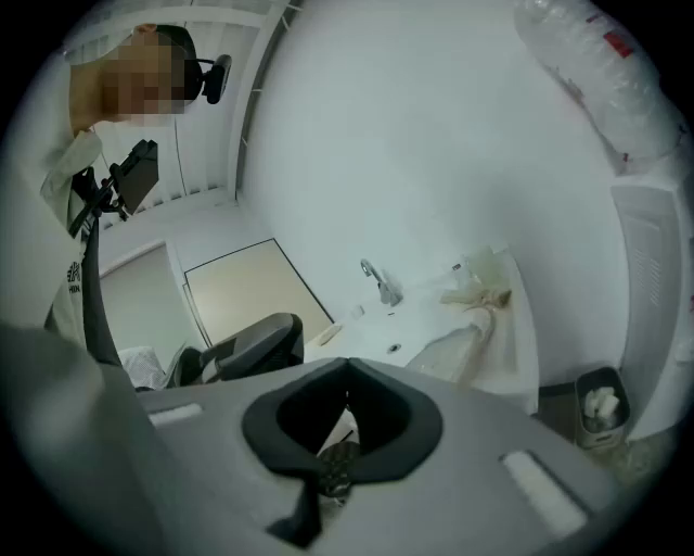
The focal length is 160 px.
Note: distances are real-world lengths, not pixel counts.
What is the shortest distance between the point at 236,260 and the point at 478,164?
5.493ft

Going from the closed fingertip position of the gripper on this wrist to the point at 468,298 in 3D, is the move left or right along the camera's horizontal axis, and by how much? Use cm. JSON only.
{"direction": "right", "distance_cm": 32.7}

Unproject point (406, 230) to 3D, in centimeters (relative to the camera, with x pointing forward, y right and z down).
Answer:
(63.3, 23.7, -18.7)

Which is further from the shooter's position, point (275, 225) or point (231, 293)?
point (275, 225)

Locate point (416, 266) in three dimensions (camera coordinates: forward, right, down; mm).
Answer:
(666, 295, -42)

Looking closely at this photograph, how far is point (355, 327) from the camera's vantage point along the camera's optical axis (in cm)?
86.6

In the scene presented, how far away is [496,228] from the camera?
1.332 ft

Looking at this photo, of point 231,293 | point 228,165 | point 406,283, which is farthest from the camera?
point 228,165

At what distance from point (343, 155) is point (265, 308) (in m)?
1.176

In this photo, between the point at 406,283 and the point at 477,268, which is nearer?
the point at 477,268

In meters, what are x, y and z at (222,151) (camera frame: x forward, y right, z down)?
(1.198, -1.303, -1.302)

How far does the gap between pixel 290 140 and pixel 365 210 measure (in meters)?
0.744

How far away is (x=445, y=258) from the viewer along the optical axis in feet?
1.863

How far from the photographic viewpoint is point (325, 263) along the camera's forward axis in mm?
1101

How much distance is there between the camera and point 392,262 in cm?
74.5

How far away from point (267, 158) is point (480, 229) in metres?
1.507

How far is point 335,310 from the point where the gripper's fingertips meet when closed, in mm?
1191

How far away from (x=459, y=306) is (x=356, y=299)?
67.5cm

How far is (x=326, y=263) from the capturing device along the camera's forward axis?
1.090 meters

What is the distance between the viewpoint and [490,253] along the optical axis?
0.376 m

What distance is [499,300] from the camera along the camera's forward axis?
0.275 metres

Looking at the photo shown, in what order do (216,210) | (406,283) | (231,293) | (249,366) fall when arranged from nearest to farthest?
(249,366) < (406,283) < (231,293) < (216,210)

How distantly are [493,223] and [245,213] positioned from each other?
224.7cm

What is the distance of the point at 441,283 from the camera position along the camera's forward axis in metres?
0.581

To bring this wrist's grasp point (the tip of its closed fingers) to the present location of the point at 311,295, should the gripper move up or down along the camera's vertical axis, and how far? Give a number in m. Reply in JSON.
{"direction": "down", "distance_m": 0.117}

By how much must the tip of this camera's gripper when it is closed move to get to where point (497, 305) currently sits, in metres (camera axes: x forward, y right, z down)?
(0.174, 0.333, 0.011)

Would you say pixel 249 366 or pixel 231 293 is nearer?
pixel 249 366
